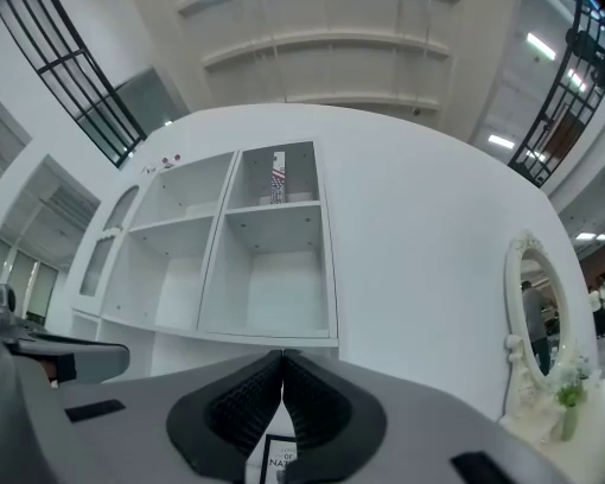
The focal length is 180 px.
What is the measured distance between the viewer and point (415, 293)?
0.552 metres

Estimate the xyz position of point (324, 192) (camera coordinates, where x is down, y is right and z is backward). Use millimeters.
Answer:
(-127, 57, -461)

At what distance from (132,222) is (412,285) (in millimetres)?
1036

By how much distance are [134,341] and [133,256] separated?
31.5cm

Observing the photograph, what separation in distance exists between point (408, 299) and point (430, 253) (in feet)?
0.703

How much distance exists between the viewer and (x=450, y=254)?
2.014ft

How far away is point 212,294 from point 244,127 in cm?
143.7

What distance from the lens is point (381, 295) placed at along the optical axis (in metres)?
0.559

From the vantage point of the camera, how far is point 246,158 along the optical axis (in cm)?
63.5

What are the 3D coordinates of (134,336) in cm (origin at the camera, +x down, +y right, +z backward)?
(33.0, -60.2, -43.1)

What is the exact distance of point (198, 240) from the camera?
0.562m

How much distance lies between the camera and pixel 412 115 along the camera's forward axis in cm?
390.7

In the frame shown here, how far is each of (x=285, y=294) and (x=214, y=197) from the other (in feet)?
1.967

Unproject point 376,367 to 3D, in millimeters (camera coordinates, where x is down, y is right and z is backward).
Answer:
(364, 230, -446)

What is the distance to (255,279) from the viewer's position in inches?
24.00

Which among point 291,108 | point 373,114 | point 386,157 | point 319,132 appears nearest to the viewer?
point 386,157

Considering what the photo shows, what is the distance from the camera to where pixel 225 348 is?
49.5 cm

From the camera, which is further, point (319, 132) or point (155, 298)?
point (319, 132)

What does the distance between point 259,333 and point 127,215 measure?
69.2 cm

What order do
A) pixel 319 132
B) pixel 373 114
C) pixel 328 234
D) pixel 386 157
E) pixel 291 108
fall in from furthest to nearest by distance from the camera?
1. pixel 291 108
2. pixel 373 114
3. pixel 319 132
4. pixel 386 157
5. pixel 328 234

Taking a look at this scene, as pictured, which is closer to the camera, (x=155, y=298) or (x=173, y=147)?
(x=155, y=298)

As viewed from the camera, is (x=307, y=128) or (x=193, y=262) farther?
(x=307, y=128)

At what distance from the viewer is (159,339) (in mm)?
511
